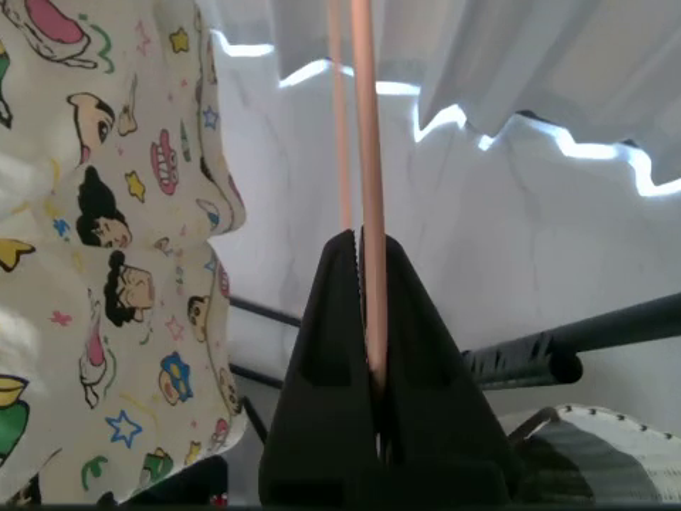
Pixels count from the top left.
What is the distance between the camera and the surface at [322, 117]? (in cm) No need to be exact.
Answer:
around 119 cm
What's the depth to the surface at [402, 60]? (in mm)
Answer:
around 1145 mm
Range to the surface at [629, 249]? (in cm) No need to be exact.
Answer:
around 113 cm
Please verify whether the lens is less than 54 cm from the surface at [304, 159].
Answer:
nope
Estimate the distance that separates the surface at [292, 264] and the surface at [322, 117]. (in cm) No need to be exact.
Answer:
around 39 cm
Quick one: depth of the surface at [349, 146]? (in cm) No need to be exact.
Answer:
around 117 cm
